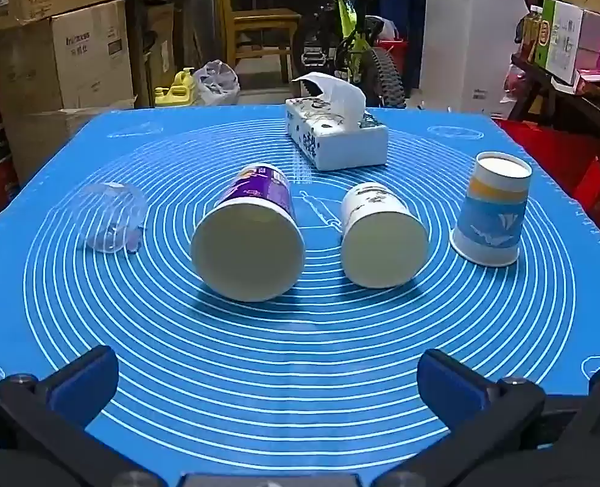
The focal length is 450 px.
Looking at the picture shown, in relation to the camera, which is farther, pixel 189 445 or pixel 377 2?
pixel 377 2

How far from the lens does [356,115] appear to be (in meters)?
0.502

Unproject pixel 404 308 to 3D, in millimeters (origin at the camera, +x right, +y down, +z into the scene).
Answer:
(79, 49, 334)

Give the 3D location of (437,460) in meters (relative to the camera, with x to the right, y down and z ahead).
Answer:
(0.023, 0.036, 0.067)

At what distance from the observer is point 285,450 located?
235mm

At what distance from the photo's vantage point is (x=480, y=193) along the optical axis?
35.8cm

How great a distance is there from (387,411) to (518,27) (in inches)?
59.54

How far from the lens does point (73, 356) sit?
0.280 metres

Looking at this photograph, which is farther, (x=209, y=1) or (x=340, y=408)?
(x=209, y=1)

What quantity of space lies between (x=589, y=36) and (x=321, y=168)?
0.889m

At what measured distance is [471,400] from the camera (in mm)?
99

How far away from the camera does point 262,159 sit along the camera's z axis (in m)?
0.548

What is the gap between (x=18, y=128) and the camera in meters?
1.049

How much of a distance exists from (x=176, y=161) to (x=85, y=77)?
2.489ft

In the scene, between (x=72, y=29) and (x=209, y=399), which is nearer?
(x=209, y=399)

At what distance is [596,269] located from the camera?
374mm

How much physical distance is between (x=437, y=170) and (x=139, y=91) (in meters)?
1.215

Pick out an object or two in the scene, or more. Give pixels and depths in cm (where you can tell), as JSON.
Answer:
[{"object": "purple paper cup", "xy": [247, 236], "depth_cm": 31.0}, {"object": "tissue box", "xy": [335, 133], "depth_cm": 49.5}, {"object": "bicycle", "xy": [348, 29]}, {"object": "white printed cup", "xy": [382, 236], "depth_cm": 33.0}, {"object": "blue mat", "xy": [271, 394], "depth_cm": 26.7}, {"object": "clear plastic cup", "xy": [112, 215]}]
